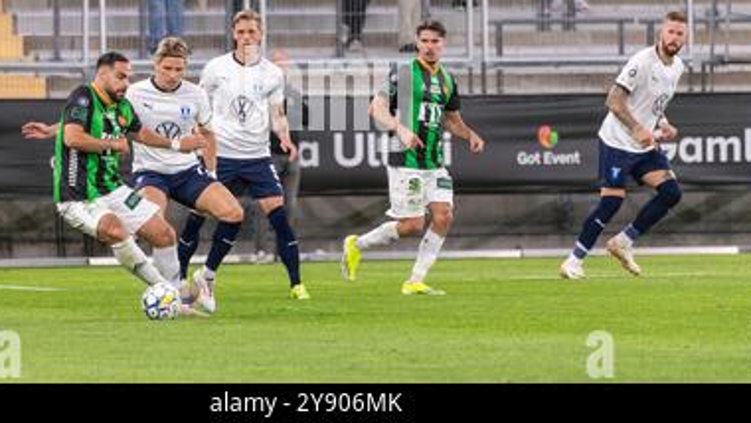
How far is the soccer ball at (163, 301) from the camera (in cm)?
2081.2
